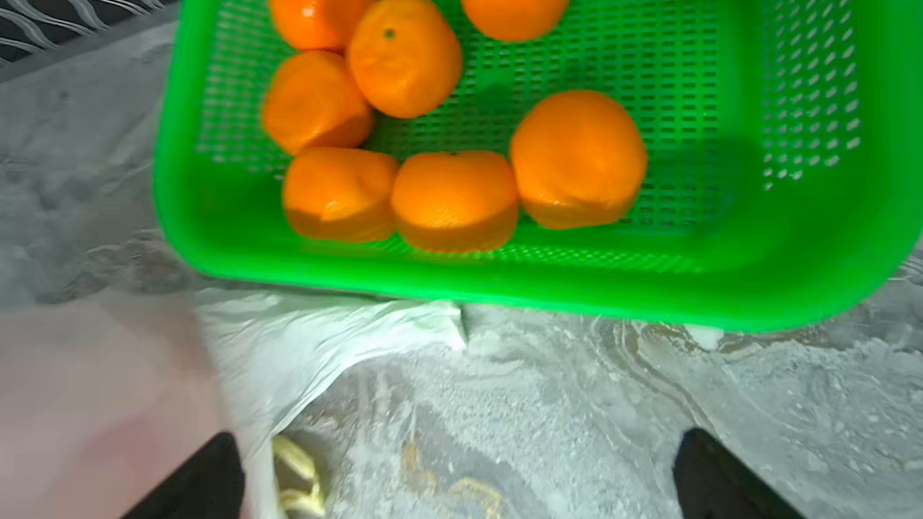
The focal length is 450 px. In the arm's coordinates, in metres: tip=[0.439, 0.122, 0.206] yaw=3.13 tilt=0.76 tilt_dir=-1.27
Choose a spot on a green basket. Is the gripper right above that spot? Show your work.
Green basket: pixel (770, 77)
Where the gripper would land: (555, 373)
Error right in the image ≈ 0.125 m
Error up in the image ≈ 0.149 m
Image right, in the arm's axes = (cos(yaw), sin(yaw)) = (cos(3.13), sin(3.13)) = (-1.000, 0.012)
Image up, in the arm's axes = (-sin(yaw), cos(yaw)) = (-0.012, -1.000)
Move = error right × image right + error up × image up = 0.125 × (-1.000, 0.012) + 0.149 × (-0.012, -1.000) = (-0.127, -0.147) m
Target = tip + move = (0.439, 0.122) + (-0.127, -0.147) = (0.312, -0.025) m
Length of the move = √((-0.127)² + (-0.147)²) = 0.194 m
Lined up (within 0.02 m)? 0.194 ≥ 0.02, so no
